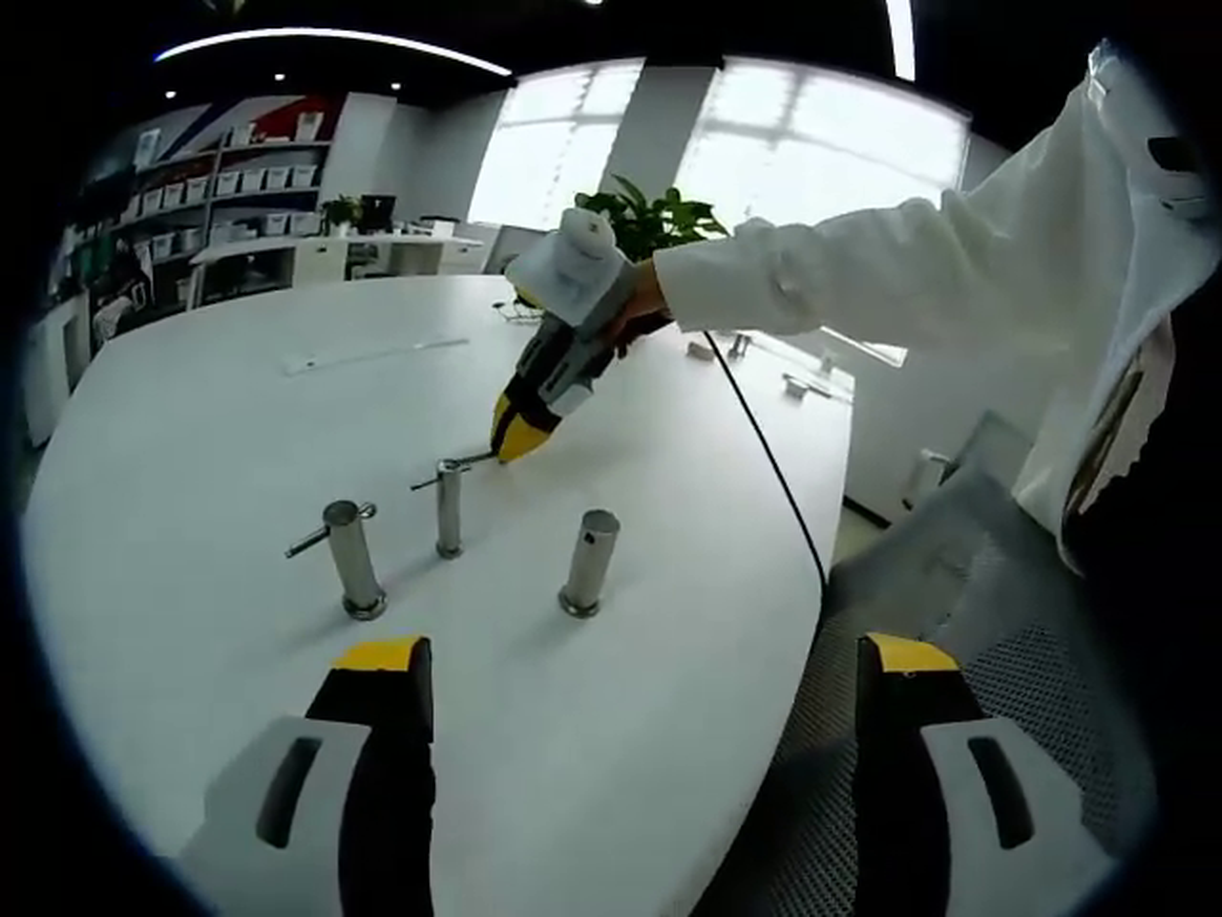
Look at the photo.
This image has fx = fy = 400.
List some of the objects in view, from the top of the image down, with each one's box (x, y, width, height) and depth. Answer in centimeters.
1. green potted plant: [575, 176, 152, 86]; 78.4 cm
2. black computer monitor: [357, 195, 38, 38]; 243.8 cm
3. green potted plant: [321, 197, 40, 40]; 196.2 cm

